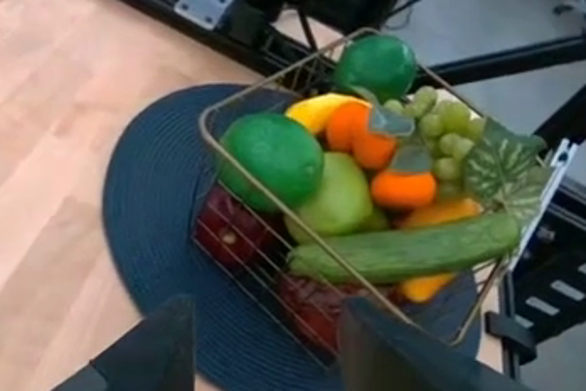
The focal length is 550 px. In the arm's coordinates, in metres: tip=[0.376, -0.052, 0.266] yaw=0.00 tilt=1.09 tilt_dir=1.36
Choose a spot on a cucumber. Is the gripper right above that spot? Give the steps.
Cucumber: pixel (413, 248)
Where the gripper would land: below the picture
Gap right in the picture ≈ 0.185 m
Gap up in the picture ≈ 0.168 m
Picture right, in the arm's axes = (cos(yaw), sin(yaw)) = (cos(0.00), sin(0.00)) = (1.000, 0.000)
Picture up, in the arm's axes = (-sin(yaw), cos(yaw)) = (0.000, 1.000)
Move = gap right × picture right + gap up × picture up = 0.185 × (1.000, 0.000) + 0.168 × (0.000, 1.000) = (0.185, 0.168) m
Target = tip + move = (0.376, -0.052) + (0.185, 0.168) = (0.561, 0.116) m
Length of the move = √(0.185² + 0.168²) = 0.250 m
Lined up (within 0.02 m)? 0.250 ≥ 0.02, so no
